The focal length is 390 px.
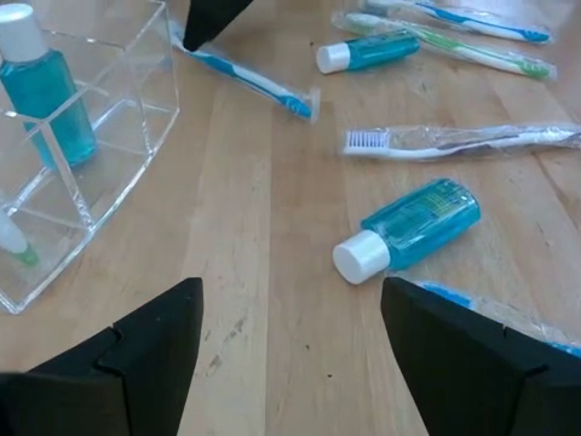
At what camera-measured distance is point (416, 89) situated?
336 mm

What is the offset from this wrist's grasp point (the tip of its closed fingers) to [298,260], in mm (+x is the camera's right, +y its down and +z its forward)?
(4, 4, 109)

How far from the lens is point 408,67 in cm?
35.8

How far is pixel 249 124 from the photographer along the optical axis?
29.0 cm

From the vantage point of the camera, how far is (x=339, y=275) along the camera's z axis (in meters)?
0.21

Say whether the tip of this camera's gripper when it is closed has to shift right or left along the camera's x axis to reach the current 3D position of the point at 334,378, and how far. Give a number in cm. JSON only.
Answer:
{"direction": "right", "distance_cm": 2.0}

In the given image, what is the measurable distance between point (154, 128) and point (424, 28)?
0.927 feet

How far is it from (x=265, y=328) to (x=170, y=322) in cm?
12.1

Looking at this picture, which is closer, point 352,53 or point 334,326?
point 334,326

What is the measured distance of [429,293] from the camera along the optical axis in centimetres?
9.5

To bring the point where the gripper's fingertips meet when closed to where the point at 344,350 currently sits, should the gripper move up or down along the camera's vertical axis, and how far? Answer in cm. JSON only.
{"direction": "down", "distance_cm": 4.3}

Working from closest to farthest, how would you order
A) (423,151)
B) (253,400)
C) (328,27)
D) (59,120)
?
(253,400), (59,120), (423,151), (328,27)

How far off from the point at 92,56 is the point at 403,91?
25.6 centimetres

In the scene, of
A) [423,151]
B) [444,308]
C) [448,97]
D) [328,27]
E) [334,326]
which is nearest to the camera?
[444,308]

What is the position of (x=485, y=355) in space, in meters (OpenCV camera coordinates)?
(0.032, 0.023, 0.068)

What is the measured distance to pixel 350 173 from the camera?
26.6 centimetres

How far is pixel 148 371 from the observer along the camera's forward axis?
0.07m

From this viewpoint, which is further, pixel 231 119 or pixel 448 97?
pixel 448 97

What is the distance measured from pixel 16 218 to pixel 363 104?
257 mm

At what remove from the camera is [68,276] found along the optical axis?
0.20 m

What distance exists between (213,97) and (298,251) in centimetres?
15.7

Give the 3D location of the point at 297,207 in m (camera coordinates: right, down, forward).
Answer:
(0.003, -0.006, 0.243)

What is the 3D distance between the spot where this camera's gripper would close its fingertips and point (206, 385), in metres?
0.09

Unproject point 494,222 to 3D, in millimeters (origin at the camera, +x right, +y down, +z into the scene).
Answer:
(123, 3, 249)

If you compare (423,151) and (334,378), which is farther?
(423,151)

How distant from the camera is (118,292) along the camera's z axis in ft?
0.64

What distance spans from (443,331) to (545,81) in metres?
0.36
